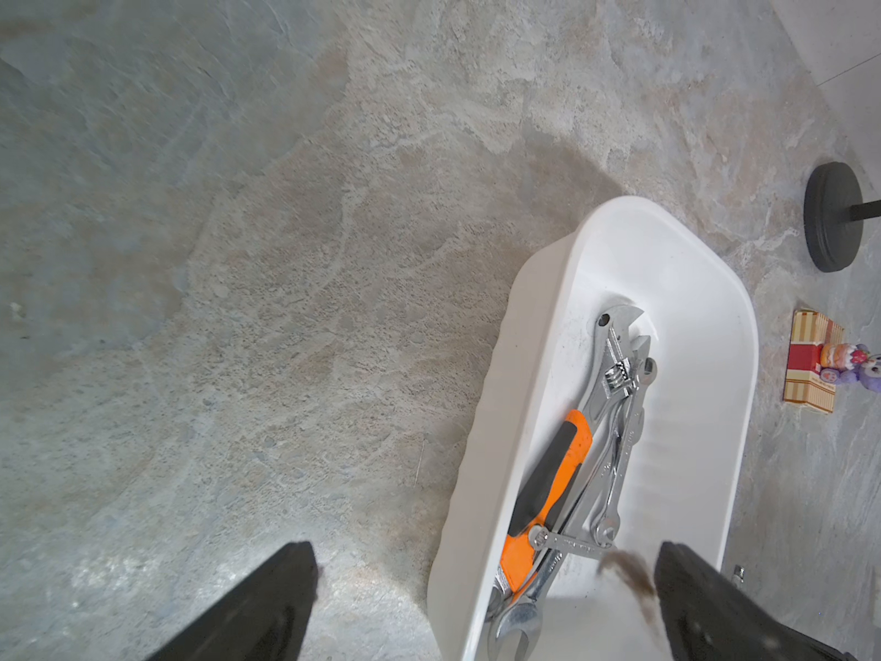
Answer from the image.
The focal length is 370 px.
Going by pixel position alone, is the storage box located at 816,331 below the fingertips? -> no
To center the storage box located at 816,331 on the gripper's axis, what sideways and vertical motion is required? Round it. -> 13 in right / 3 in down
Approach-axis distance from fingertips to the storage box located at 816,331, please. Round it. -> approx. 11 in
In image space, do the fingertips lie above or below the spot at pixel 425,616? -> above
